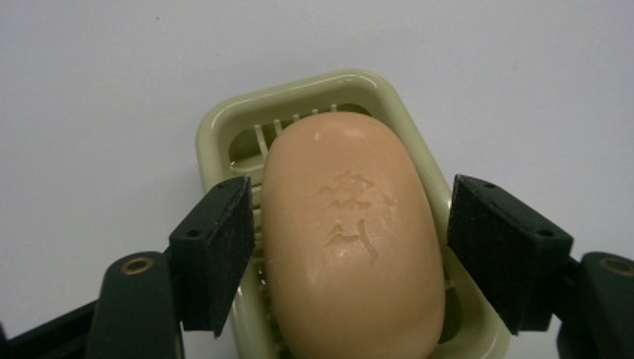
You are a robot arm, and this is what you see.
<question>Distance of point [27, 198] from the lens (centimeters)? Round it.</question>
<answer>approx. 15 cm</answer>
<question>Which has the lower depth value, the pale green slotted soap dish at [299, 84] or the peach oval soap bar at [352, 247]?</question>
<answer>the peach oval soap bar</answer>
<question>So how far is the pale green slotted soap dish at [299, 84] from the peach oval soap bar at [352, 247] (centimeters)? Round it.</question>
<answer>approx. 8 cm</answer>
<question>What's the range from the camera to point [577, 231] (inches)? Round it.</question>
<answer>approx. 6 in</answer>
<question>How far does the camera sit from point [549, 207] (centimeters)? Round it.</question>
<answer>approx. 15 cm</answer>
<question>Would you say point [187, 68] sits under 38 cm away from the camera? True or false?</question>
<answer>true</answer>
